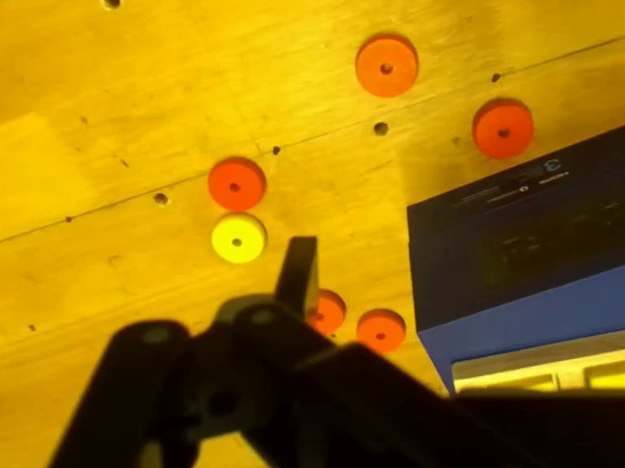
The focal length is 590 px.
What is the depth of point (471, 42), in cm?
34.8
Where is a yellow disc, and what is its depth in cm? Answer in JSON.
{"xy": [237, 236], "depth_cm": 40.5}
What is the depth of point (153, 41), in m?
0.350
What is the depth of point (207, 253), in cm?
42.4
